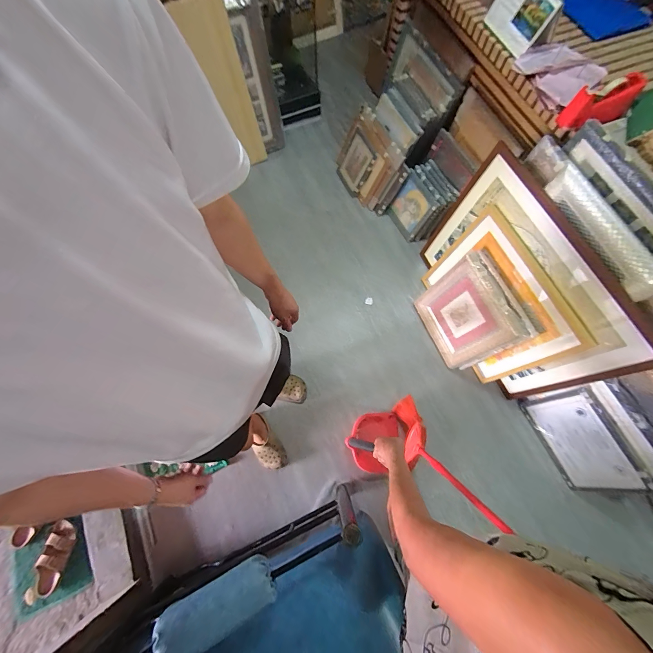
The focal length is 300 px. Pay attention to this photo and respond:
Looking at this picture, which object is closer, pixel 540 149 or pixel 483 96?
pixel 540 149

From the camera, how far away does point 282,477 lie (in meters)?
1.257

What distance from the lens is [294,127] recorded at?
5.909 feet

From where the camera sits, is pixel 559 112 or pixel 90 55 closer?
pixel 90 55

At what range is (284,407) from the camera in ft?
4.399

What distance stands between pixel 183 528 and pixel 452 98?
2.107 meters

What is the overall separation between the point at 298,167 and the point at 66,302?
1804 millimetres

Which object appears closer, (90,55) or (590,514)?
(90,55)

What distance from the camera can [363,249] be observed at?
5.259ft

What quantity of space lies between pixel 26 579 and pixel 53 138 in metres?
1.747

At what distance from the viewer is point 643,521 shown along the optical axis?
3.862 feet

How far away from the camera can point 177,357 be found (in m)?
0.302

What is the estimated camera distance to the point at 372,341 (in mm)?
1447

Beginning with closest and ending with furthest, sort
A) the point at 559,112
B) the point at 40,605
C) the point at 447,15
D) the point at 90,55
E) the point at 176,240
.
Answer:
the point at 90,55 < the point at 176,240 < the point at 559,112 < the point at 40,605 < the point at 447,15

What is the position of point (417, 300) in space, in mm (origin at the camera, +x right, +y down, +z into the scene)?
(437, -127, 1459)

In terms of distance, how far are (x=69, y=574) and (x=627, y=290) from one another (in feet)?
6.812

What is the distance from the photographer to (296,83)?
1730mm

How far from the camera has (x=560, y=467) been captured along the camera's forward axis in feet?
4.112

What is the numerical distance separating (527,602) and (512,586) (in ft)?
0.058

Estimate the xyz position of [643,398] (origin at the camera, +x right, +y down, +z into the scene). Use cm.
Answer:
(103.3, 23.6, 99.2)

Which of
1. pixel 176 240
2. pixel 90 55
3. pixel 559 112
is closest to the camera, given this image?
pixel 90 55

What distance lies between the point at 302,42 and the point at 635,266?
6.648ft

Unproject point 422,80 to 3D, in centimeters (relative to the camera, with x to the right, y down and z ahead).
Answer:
(45.7, -116.6, 144.3)
